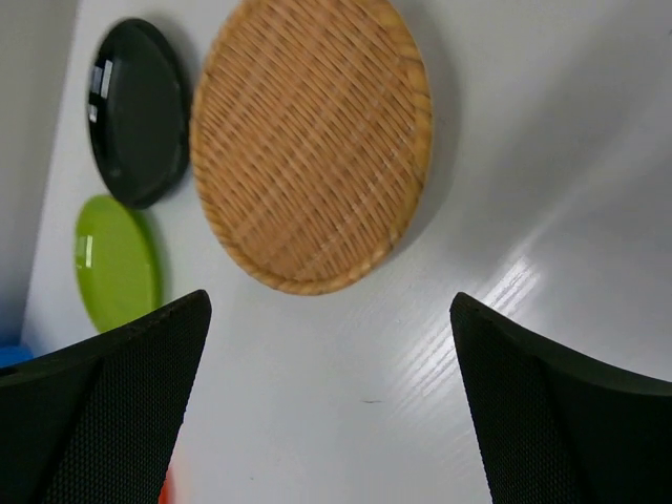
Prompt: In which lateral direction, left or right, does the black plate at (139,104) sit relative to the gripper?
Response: Pretty sure it's left.

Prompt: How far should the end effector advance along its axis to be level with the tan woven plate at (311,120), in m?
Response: Estimated 0.129 meters.

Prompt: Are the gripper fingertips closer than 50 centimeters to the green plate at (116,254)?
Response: Yes

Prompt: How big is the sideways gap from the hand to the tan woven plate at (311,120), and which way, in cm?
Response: Just about 1.5 centimeters to the left.

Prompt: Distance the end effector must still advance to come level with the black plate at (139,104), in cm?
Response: About 23.3 centimeters along the axis.

